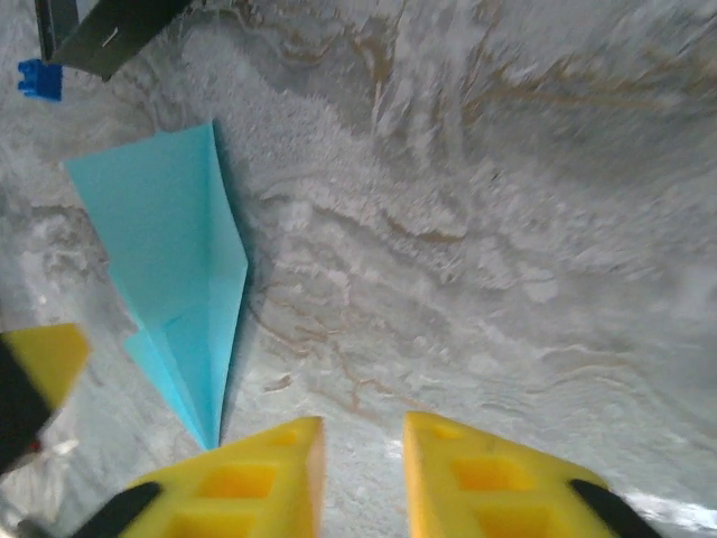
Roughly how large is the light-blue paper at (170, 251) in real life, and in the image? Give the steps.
Actual size ≈ 17.0 cm
Endpoints: (138, 142), (220, 421)
Size in pixels = sqrt((220 - 138)^2 + (421 - 142)^2) = 291 px
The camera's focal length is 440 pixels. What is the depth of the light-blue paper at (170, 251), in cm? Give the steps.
Distance = focal length * actual size / size in pixels = 440 * 17.0 / 291 = 25.7 cm
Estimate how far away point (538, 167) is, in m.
0.155
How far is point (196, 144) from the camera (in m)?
0.257
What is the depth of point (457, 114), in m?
0.172
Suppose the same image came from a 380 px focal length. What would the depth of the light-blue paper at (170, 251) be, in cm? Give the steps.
Distance = focal length * actual size / size in pixels = 380 * 17.0 / 291 = 22.2 cm
